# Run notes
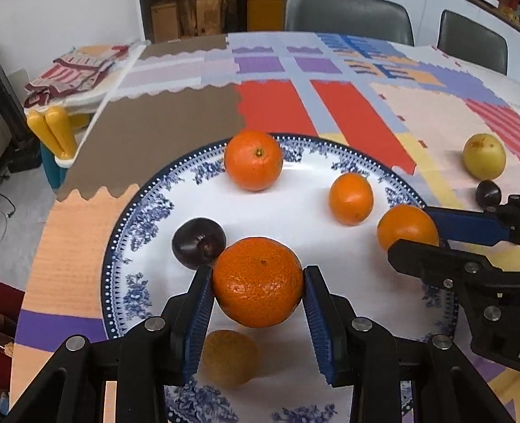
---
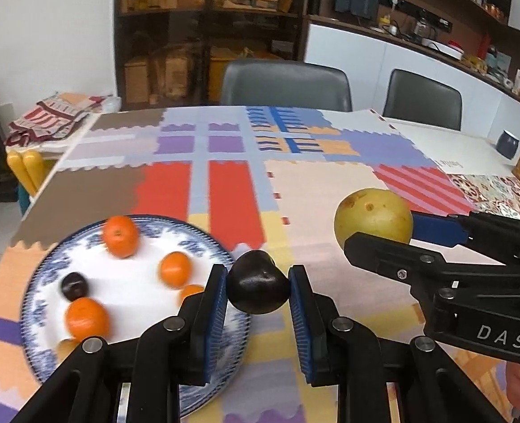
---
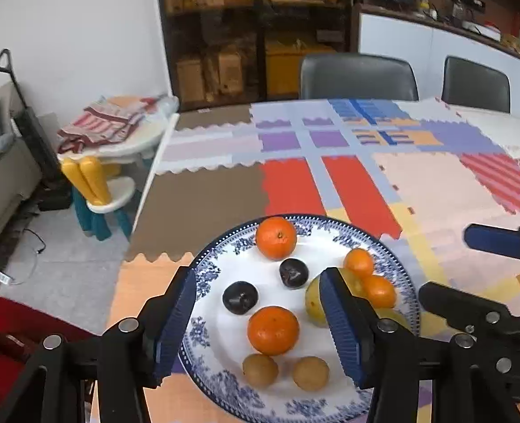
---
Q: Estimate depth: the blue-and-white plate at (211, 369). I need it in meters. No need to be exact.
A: 0.18 m
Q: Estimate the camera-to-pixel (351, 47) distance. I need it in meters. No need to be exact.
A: 1.01 m
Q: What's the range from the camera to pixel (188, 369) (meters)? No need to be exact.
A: 0.18 m
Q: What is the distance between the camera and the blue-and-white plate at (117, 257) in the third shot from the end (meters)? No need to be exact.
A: 0.15 m
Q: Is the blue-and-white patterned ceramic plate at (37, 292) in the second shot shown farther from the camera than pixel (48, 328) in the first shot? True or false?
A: True
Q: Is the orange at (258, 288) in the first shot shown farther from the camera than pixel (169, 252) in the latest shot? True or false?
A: False
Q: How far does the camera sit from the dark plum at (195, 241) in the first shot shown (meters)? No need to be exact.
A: 0.14 m
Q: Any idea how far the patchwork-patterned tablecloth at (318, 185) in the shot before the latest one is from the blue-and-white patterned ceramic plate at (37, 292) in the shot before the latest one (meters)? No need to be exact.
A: 0.38 m
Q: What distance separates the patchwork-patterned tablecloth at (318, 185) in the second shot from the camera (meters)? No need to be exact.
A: 0.39 m
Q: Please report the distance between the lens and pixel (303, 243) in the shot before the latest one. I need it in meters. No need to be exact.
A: 0.30 m
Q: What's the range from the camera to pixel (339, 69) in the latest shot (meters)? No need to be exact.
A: 0.62 m
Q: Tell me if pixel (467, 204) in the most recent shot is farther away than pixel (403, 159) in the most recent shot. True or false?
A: False
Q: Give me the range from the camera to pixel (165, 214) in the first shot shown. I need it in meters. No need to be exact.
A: 0.17 m
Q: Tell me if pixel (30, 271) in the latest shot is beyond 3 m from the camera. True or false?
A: False
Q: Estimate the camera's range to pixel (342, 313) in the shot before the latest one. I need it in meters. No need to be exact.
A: 0.24 m
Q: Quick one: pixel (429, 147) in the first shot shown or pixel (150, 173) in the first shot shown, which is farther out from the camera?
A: Pixel (429, 147) in the first shot shown
